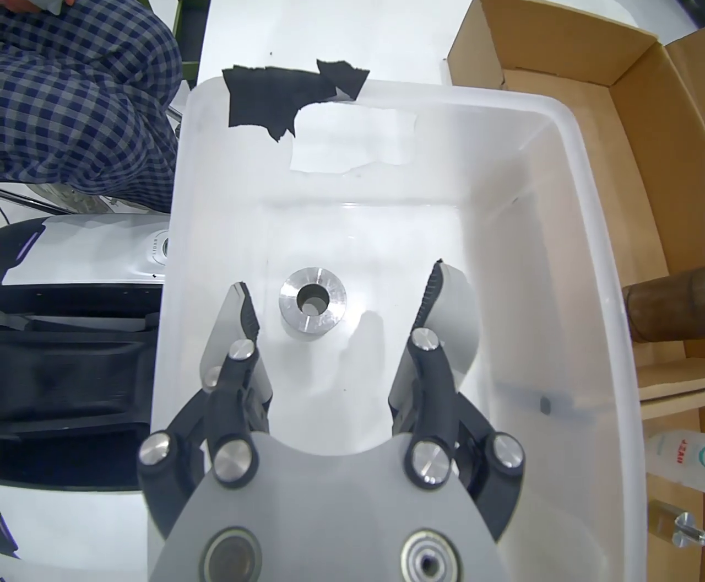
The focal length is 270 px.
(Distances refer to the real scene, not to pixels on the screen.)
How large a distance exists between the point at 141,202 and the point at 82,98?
9.94 inches

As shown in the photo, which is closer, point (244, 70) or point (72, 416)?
point (244, 70)

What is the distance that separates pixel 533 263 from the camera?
0.493 ft

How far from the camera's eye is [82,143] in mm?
319

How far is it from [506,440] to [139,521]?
1.703 ft

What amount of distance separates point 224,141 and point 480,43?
0.220 meters

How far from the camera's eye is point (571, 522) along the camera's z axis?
0.117 m

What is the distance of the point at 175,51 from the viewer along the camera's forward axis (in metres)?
0.406

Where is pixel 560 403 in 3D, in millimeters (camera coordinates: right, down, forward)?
(116, 64, 130)

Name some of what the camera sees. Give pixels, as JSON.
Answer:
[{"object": "metal ring", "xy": [313, 302]}]

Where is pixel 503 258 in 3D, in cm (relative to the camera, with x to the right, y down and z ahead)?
(11.2, -1.6, 17.6)

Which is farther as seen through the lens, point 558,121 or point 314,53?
point 314,53

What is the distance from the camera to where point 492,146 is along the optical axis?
0.519 ft

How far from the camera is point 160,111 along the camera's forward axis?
433 mm

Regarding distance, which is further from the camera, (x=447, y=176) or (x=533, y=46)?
(x=533, y=46)

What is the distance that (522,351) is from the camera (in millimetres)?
159

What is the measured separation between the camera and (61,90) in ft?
0.941

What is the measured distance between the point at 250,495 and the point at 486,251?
0.666 ft
